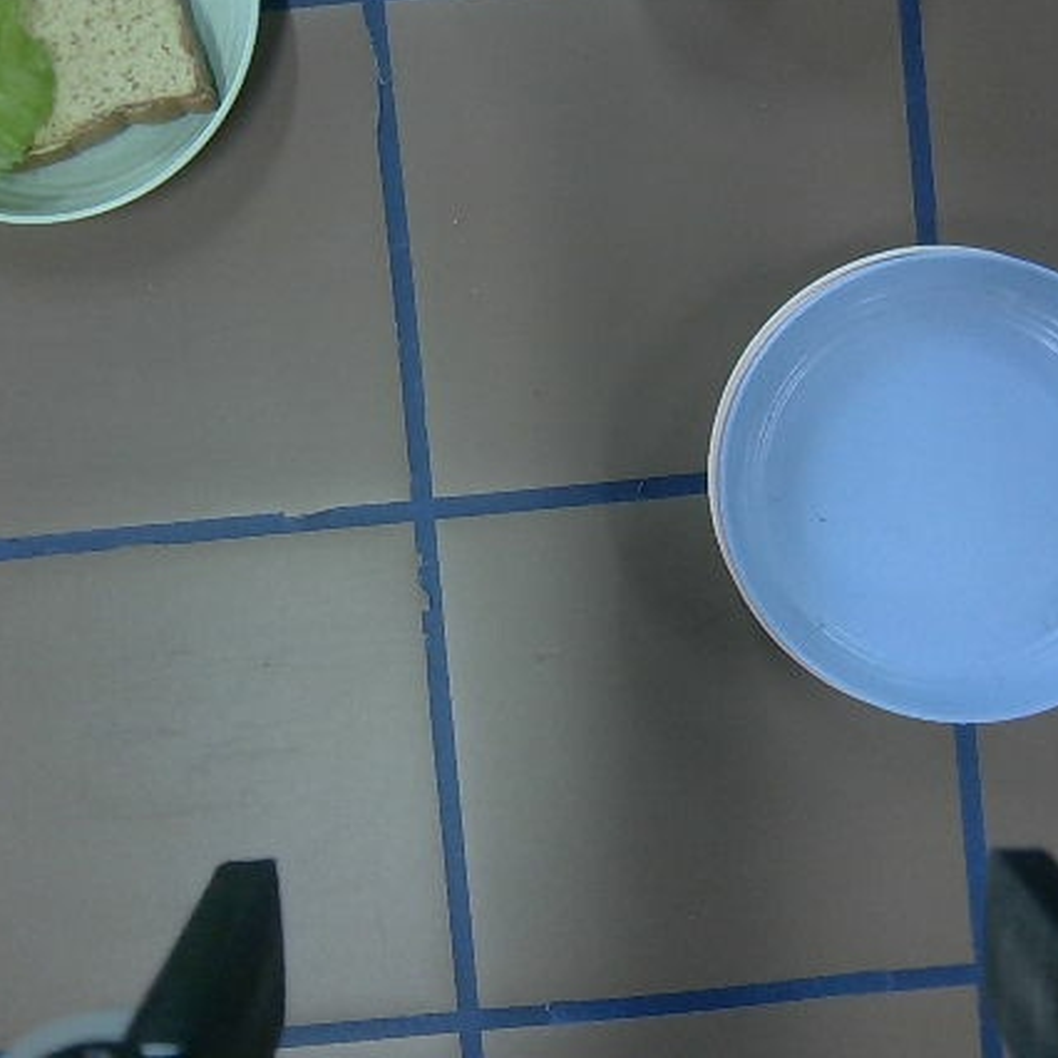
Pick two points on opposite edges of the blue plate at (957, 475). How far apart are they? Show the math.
Actual size: about 20.6 cm
Edge pixels: (868, 701), (1042, 268)
Size in the image = sqrt((1042 - 868)^2 + (701 - 268)^2) = 467 px
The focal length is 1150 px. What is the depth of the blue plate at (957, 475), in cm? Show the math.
Depth = focal length * actual size / size in the image = 1150 * 20.6 / 467 = 50.7 cm
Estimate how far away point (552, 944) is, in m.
0.543
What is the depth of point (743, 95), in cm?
53.2
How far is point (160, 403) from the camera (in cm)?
53.9
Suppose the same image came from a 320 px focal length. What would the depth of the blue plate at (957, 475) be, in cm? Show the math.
Depth = focal length * actual size / size in the image = 320 * 20.6 / 467 = 14.1 cm
